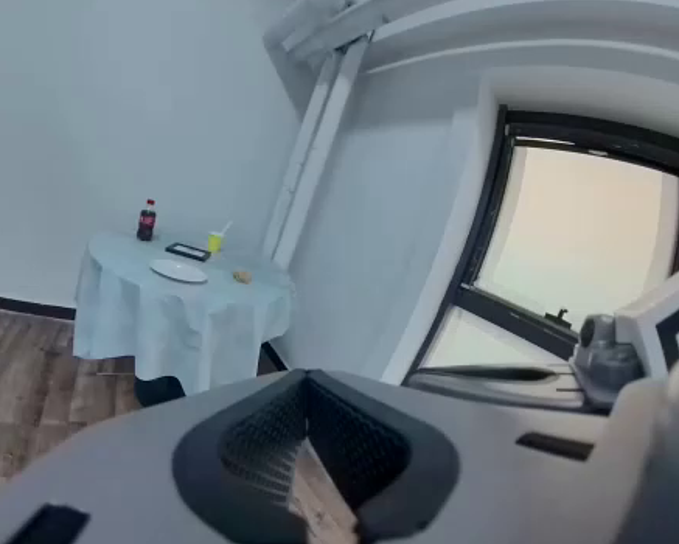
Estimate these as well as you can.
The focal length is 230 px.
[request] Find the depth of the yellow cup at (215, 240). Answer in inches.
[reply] Approx. 36.0 inches
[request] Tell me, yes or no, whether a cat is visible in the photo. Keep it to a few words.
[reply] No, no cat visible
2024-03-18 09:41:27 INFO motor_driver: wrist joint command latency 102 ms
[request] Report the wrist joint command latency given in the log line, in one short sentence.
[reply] The wrist joint command latency was 102 ms.
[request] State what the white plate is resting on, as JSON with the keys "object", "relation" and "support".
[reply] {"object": "white plate", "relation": "on", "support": "table with a light blue tablecloth"}
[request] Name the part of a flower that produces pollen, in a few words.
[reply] The anther
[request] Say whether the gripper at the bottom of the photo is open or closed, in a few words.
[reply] Closed or nearly closed
